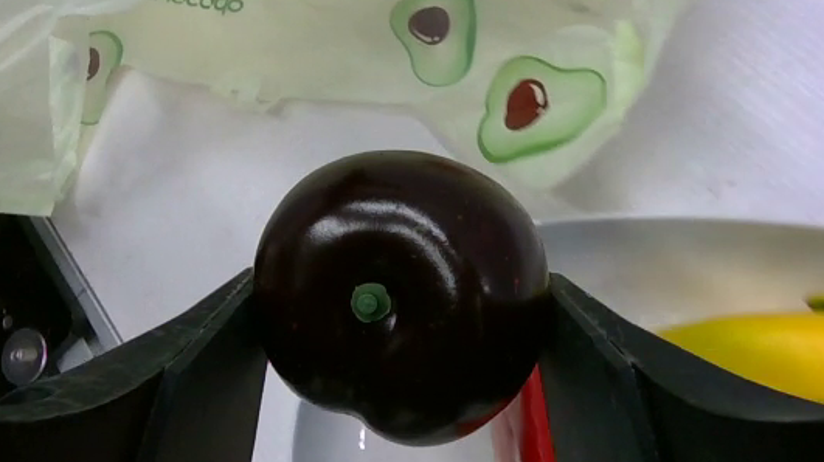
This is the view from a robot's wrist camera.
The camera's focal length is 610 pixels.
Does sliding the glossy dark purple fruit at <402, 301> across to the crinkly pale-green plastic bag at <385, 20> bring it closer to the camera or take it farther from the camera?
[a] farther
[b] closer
a
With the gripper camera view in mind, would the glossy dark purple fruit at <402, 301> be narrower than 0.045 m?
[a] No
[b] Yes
a
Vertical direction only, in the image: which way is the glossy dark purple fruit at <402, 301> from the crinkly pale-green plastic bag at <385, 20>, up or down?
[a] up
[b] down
b
